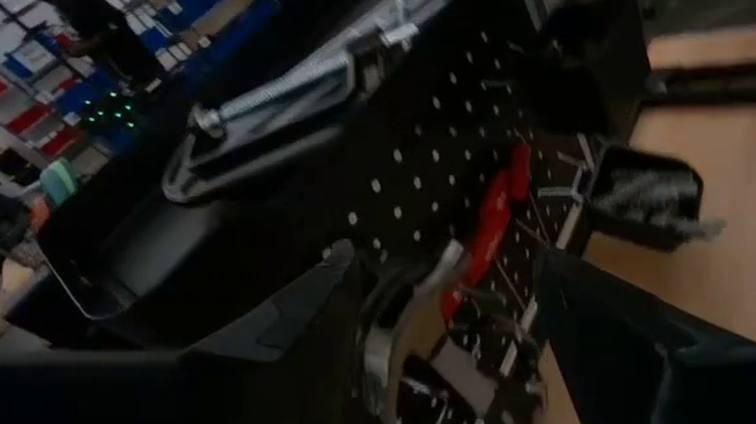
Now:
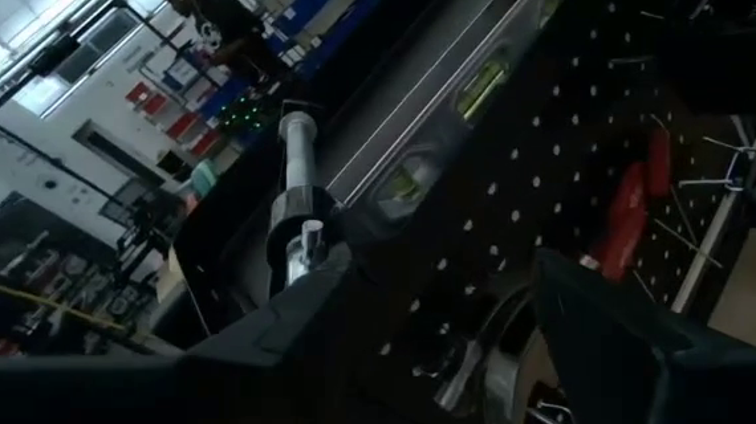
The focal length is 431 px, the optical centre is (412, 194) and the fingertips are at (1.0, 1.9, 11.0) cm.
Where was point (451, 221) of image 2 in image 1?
[337, 215]
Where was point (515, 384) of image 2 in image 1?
[389, 357]
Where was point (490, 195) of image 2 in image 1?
[375, 193]
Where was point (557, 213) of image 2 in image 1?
[435, 212]
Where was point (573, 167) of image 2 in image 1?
[449, 171]
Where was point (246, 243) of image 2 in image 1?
[121, 235]
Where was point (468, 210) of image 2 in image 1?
[353, 205]
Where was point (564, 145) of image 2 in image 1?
[442, 152]
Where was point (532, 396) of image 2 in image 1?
[405, 366]
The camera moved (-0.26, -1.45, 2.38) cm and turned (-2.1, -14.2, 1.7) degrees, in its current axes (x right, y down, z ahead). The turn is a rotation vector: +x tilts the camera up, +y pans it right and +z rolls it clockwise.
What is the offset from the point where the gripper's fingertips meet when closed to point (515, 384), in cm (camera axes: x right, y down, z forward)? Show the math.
Same point in image 1: (389, 357)
Lens distortion: small
With the camera's turn undone = (389, 357) rotated by (2.1, 14.2, -1.7) degrees = (501, 341)
Shift in y = 341 - 384 = -43 px
Pixels from centre = 341 - 194 = 147 px
Depth = (focal length · move down - pixels from centre · move ahead) / shift = (431 · (-1.45) - 147 · 2.38) / (-43) = (-624.95 - 349.86) / (-43) = -974.81 / (-43) = 22.7 cm
Right of the camera = (x - centre x) · depth / focal length = (515 - 412) · 22.7 / 431 = 5.4 cm
Down from the camera = (y - centre y) · depth / focal length = (384 - 194) · 22.7 / 431 = 10.0 cm
From the fingertips = (right, down, depth) - fingertips = (5.4, 10.0, 22.7) - (1.0, 1.9, 11.0) = (4.4, 8.1, 11.7) cm
Would the fingertips close on that exact spot? no
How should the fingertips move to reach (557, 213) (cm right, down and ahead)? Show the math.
Same point in image 1: (435, 212)
Lens distortion: small
With the camera's turn undone = (435, 212) rotated by (2.1, 14.2, -1.7) degrees = (546, 194)
Shift in y = 194 - 213 = -19 px
Pixels from centre = 194 - 194 = 0 px
Depth = (focal length · move down - pixels from centre · move ahead) / shift = (431 · (-1.45) - 0 · 2.38) / (-19) = (-624.95 - 0) / (-19) = -624.95 / (-19) = 32.9 cm
Right of the camera = (x - centre x) · depth / focal length = (557 - 412) · 32.9 / 431 = 11.1 cm
Down from the camera = (y - centre y) · depth / focal length = (213 - 194) · 32.9 / 431 = 1.5 cm
From the fingertips = (right, down, depth) - fingertips = (11.1, 1.5, 32.9) - (1.0, 1.9, 11.0) = (10.1, -0.4, 21.9) cm
Would the fingertips close on that exact spot? no
